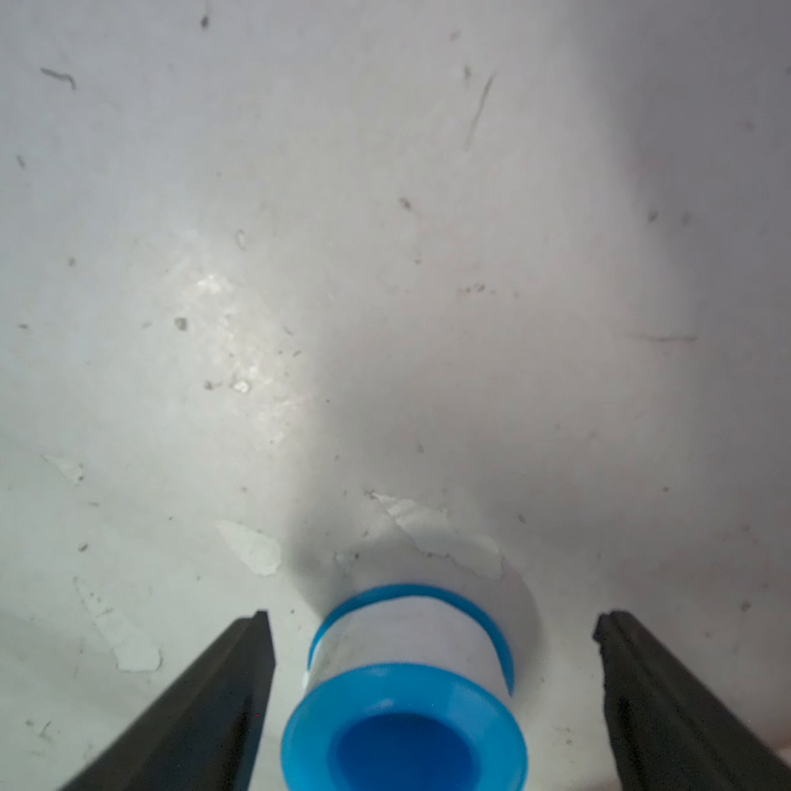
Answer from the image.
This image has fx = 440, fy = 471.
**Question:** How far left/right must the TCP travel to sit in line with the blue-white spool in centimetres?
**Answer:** left 0.1 centimeters

